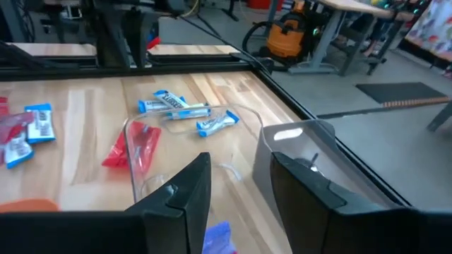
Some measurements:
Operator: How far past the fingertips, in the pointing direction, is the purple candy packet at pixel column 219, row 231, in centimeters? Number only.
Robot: 10.3
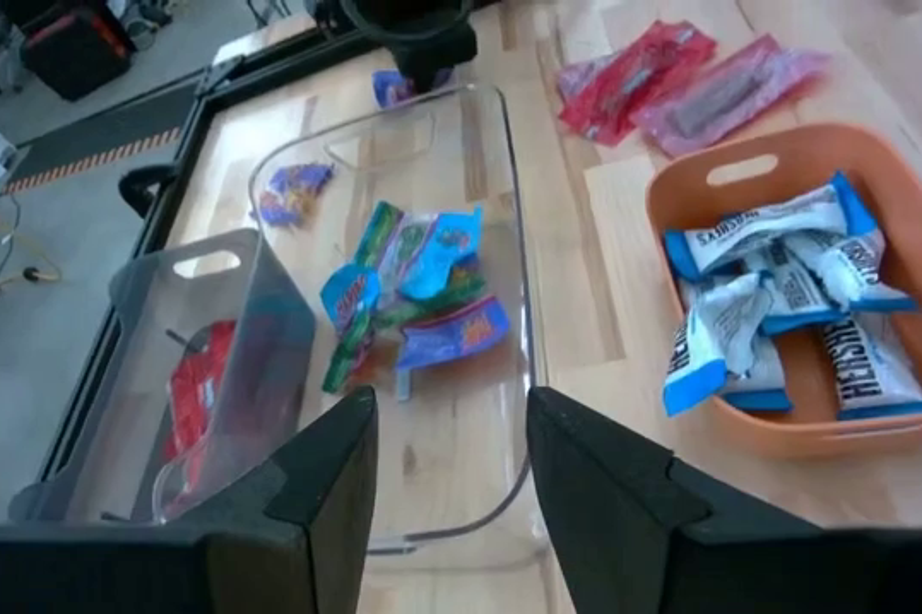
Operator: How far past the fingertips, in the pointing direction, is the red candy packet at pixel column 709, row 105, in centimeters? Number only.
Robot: 30.1
